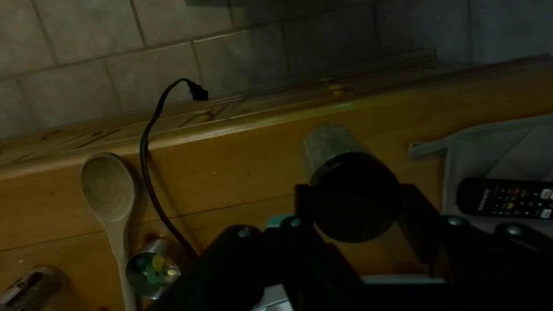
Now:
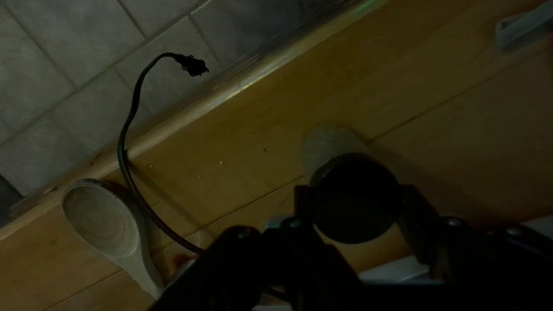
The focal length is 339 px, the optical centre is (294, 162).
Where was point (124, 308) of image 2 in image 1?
[82, 266]
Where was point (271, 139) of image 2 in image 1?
[255, 167]
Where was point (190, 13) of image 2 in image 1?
[193, 41]
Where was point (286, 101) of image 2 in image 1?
[274, 146]
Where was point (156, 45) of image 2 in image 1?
[152, 55]
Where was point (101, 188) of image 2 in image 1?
[121, 163]
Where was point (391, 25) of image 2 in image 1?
[352, 122]
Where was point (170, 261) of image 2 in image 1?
[142, 236]
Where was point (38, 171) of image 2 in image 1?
out of view
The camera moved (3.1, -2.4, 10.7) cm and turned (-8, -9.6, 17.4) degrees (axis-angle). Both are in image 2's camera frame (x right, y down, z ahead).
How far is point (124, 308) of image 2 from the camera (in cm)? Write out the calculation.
In image 1: (82, 266)
Lens distortion: small
Without the rotation = (82, 266) rotated by (8, 9.6, -17.4) degrees = (188, 254)
Parallax in x = 188 - 124 = 64 px
Pixels from centre = 188 - 294 = -106 px
Depth = (focal length × move right - pixels from centre × move ahead) / parallax = (339 × 3.1 - (-106) × 10.7) / 64 = (1050.9 - (-1134.2)) / 64 = 2185.1 / 64 = 34.1 cm
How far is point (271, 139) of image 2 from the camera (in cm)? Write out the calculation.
In image 1: (255, 167)
Lens distortion: small
Without the rotation = (255, 167) rotated by (8, 9.6, -17.4) degrees = (307, 123)
Parallax in x = 307 - 271 = 36 px
Pixels from centre = 307 - 294 = 13 px
Depth = (focal length × move right - pixels from centre × move ahead) / parallax = (339 × 3.1 - 13 × 10.7) / 36 = (1050.9 - 139.1) / 36 = 911.8 / 36 = 25.3 cm
